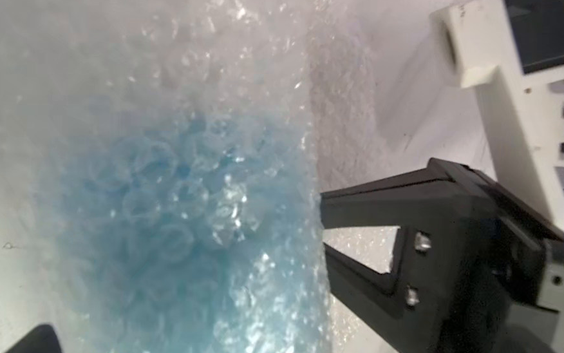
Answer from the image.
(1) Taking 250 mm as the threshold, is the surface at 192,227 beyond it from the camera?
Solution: Nope
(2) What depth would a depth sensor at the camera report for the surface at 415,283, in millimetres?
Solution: 182
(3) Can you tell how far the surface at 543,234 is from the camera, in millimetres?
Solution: 161
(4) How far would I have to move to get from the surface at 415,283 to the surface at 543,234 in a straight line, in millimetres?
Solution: 50
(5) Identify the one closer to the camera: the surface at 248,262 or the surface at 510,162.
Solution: surface at 248,262
